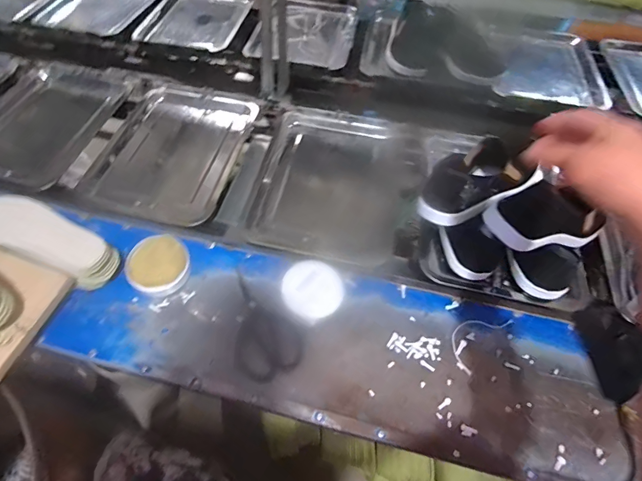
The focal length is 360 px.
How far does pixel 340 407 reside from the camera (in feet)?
1.729

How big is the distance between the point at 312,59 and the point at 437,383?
76.7 cm

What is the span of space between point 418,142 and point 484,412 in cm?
50.2

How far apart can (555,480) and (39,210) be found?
0.867m

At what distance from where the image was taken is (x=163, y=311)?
0.586 meters

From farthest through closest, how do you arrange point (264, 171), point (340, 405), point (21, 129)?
point (21, 129)
point (264, 171)
point (340, 405)

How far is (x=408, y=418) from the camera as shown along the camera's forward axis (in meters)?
0.526

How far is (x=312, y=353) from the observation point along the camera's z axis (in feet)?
1.836

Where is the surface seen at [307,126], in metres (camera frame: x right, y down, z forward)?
(-0.032, -0.246, 0.782)

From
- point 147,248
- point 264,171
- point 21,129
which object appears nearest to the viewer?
point 147,248

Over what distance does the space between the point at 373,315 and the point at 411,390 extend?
0.125 m

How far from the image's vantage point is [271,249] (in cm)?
65.3

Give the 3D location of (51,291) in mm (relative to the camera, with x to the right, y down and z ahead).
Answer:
(-423, 81, 531)

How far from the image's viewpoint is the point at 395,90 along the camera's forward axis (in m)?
0.931

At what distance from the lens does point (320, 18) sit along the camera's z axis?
104.5cm

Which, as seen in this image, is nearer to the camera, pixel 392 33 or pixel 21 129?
pixel 21 129

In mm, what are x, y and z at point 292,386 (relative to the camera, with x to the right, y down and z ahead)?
(-45, 215, 531)

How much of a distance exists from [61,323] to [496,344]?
71.1 centimetres

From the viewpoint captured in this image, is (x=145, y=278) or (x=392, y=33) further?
(x=392, y=33)

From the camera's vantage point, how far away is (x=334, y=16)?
107.8 cm

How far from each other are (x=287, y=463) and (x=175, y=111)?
89.8cm

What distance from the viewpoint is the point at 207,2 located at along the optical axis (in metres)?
1.097

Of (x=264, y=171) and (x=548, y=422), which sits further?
(x=264, y=171)
